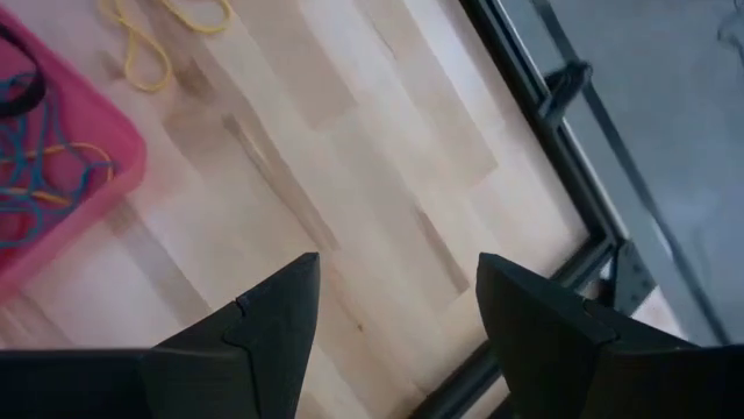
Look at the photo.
the pink bin at (94, 123) offset from the jaw tips along pointing direction (m) ... 0.150
lateral and vertical fingertip move to the pink bin at (94, 123) (m; use signs: + is right and up) ... -0.189, +0.022
